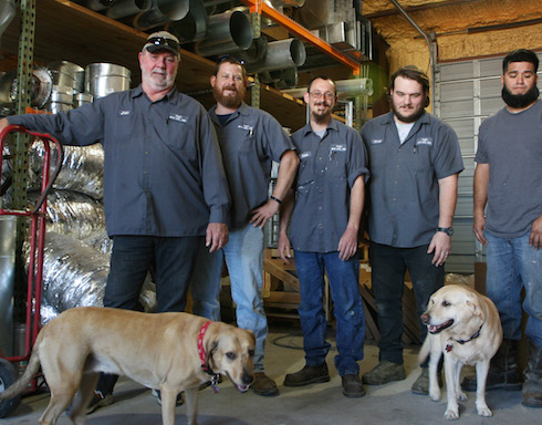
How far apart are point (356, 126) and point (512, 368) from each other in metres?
4.09

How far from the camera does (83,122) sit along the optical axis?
9.09 feet

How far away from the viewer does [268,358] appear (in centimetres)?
412

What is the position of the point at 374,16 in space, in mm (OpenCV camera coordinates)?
(1734, -3294, 9330)

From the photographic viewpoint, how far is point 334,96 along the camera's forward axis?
3.36 meters

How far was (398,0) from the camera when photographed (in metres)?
8.90

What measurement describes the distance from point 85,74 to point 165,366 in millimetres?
2670

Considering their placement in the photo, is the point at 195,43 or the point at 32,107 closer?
the point at 32,107

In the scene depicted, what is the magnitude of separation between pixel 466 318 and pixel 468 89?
8.28 meters

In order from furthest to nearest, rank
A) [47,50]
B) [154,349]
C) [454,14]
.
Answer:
[454,14]
[47,50]
[154,349]

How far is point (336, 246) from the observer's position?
3.24 metres

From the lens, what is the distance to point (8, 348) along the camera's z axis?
3.10 m

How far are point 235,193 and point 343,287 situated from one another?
828 mm

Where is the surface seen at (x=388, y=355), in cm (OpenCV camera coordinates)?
(71, 86, 341)

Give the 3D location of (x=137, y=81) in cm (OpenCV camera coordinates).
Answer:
(-132, -130, 548)

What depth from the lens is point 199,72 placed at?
492cm

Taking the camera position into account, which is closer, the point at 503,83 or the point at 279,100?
the point at 503,83

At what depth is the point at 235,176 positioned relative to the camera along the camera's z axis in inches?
125

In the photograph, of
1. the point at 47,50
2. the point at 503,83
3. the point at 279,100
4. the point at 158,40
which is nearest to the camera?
the point at 158,40

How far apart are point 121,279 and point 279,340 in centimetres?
235

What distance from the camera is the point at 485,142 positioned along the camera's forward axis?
11.0 feet

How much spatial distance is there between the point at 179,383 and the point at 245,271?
3.42 ft

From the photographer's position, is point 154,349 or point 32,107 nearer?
point 154,349
